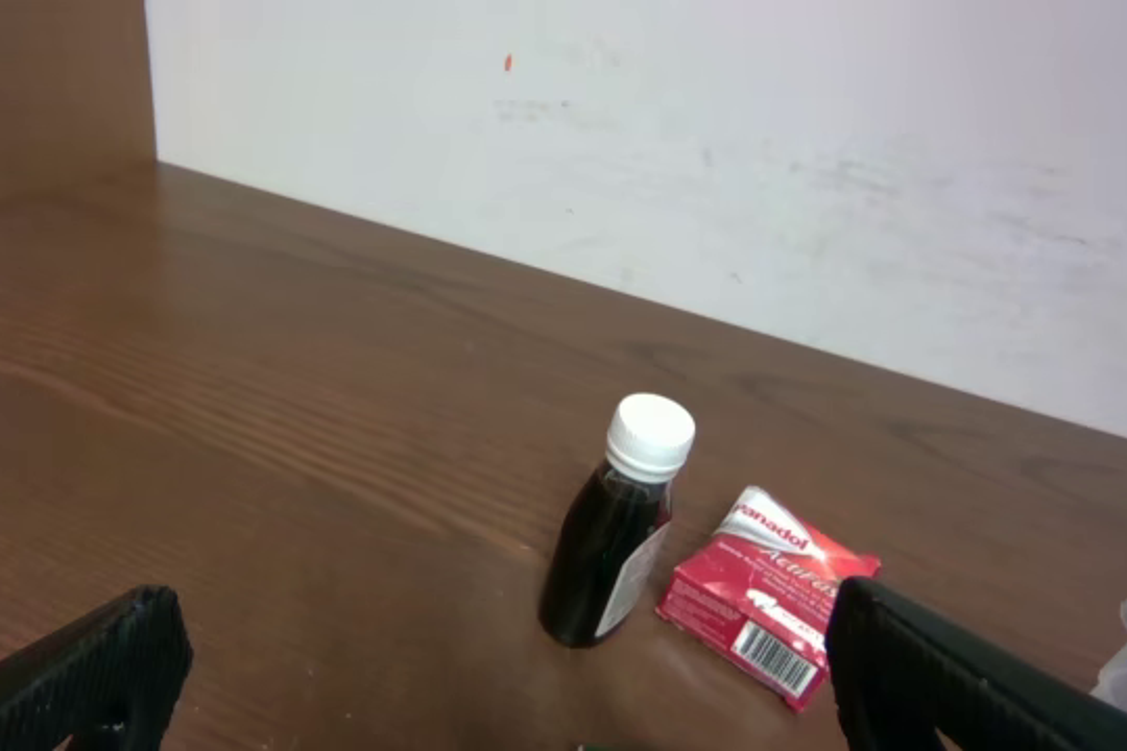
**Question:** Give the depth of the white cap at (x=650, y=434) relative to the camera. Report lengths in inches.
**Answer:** 9.5

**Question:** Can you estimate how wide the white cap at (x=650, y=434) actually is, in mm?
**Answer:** 28

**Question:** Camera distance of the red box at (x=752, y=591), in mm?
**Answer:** 288

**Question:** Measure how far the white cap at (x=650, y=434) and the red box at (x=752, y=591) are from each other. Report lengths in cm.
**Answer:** 10.2

